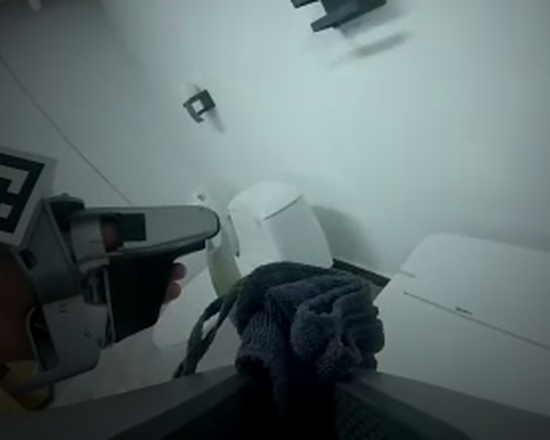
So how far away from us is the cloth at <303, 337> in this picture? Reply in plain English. Close to 9.5 cm.
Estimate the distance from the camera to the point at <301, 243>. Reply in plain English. 102.5 cm or so.
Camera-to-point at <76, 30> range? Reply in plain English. About 202.6 cm from the camera.
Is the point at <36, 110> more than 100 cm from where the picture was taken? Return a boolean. True
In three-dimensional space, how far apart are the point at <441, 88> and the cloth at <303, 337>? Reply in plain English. 63.8 cm
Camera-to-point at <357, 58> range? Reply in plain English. The point at <357, 58> sits about 66.7 cm away.
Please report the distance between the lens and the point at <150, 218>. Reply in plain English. Close to 21.8 cm.
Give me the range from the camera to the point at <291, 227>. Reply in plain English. Around 100.1 cm.
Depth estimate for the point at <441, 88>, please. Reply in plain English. 54.0 cm.
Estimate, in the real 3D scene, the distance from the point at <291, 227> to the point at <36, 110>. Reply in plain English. I get 239.2 cm.
